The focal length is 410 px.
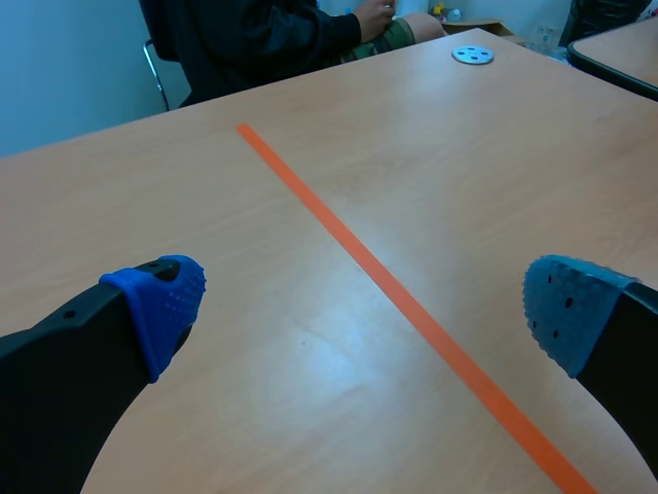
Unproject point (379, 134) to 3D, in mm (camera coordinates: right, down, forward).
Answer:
(62, -159, 531)

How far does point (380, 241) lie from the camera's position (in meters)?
0.413

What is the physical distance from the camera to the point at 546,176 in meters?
0.478

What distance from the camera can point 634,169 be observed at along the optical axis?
48.9 centimetres

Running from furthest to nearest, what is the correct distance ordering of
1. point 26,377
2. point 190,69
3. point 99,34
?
point 99,34 → point 190,69 → point 26,377

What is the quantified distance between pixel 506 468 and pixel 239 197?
1.176ft

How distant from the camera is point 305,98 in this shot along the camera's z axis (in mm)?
590

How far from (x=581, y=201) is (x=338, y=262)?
288mm

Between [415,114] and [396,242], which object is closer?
[396,242]

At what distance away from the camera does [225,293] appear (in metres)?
0.371

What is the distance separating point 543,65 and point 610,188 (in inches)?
12.46

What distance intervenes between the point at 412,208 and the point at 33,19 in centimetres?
91.5

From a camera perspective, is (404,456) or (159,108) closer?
(404,456)

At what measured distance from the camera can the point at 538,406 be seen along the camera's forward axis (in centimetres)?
30.5

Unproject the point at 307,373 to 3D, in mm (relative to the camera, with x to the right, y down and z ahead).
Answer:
(-20, 94, 323)

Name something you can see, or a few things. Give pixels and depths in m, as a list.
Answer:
- disc (473, 55): 0.694 m

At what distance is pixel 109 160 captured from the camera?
50.0cm

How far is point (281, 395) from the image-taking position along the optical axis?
1.021 feet
